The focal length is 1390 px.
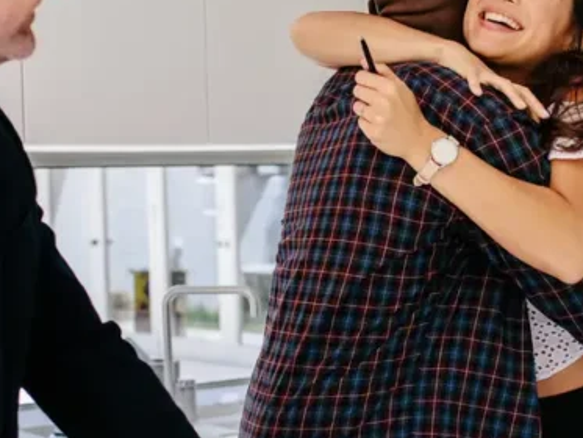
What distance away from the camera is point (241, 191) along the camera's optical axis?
156 inches

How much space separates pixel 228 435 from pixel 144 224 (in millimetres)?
900

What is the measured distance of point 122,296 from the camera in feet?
12.7

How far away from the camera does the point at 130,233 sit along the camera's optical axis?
151 inches

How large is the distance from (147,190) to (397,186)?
228 cm

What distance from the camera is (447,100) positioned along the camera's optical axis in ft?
5.38

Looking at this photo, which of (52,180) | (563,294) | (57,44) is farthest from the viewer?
(52,180)

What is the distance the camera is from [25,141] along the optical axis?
9.45ft

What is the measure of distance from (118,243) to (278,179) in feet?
1.57

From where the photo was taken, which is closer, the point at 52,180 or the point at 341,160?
the point at 341,160

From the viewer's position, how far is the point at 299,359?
1610 millimetres

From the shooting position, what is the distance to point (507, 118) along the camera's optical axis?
1.64 m

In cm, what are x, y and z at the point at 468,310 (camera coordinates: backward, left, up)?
(-166, -21, -11)

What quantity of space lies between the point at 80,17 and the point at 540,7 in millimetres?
1434

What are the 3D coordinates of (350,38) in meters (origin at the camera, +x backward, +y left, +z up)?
(-1.78, -0.08, 0.23)

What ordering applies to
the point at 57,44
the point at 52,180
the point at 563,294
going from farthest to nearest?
the point at 52,180, the point at 57,44, the point at 563,294

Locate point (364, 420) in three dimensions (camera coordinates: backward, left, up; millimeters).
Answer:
(-1634, -86, -236)

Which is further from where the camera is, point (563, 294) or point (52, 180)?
point (52, 180)

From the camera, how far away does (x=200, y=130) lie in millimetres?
3115

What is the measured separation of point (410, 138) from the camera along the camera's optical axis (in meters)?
1.57

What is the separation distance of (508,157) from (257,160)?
1.85 metres

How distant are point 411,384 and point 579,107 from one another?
1.29 feet
